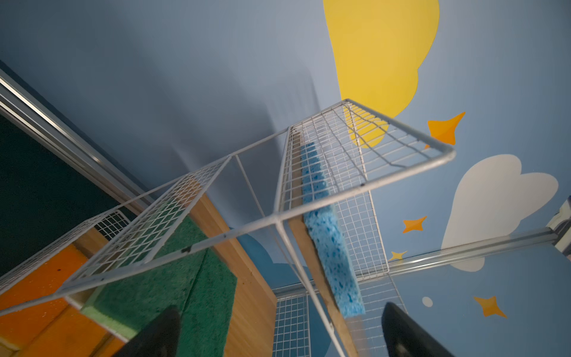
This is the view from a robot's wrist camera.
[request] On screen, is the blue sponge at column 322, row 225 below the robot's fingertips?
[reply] no
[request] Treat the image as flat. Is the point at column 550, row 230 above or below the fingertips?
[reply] above
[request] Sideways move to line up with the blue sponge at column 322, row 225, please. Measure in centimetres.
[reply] right by 2.1 cm
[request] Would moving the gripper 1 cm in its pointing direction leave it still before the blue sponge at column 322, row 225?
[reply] yes
